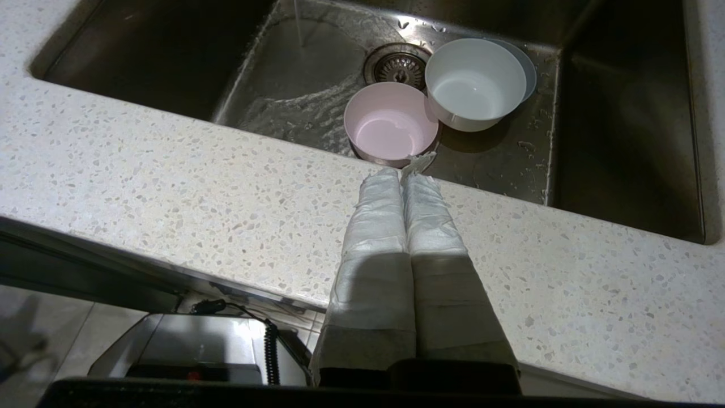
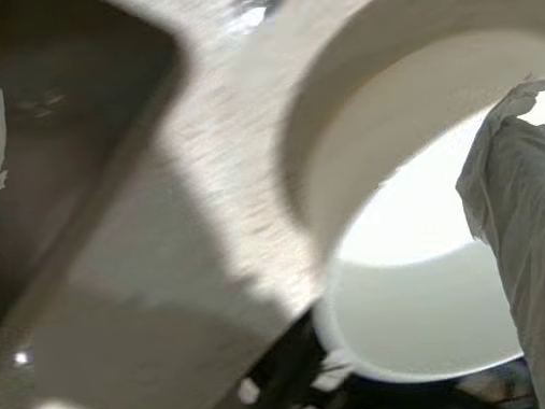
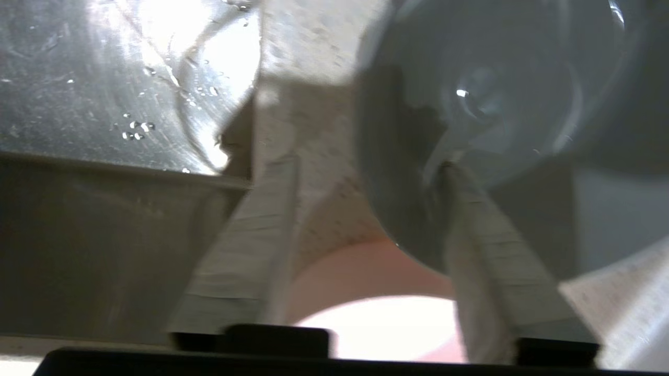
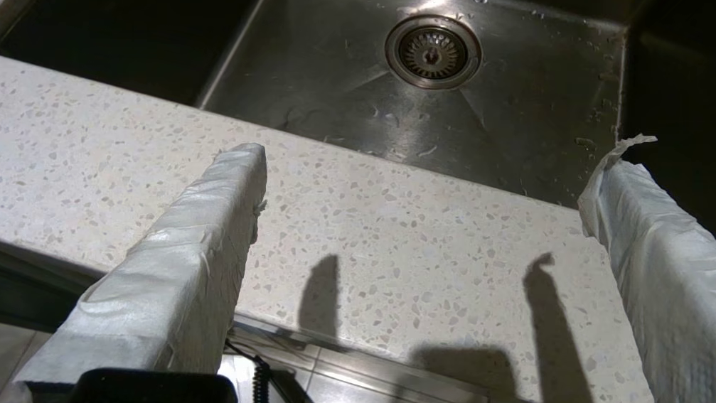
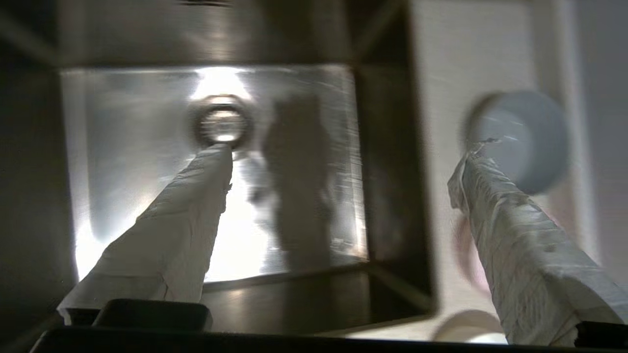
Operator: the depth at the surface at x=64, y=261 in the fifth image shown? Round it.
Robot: 47 cm.
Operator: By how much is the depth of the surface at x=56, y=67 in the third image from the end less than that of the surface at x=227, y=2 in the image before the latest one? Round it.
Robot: 21 cm.
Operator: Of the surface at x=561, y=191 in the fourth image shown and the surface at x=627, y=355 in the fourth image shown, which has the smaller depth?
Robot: The surface at x=627, y=355 in the fourth image shown.
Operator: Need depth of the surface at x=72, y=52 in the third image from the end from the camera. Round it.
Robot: 32 cm.
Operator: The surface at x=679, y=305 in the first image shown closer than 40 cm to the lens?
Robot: Yes.
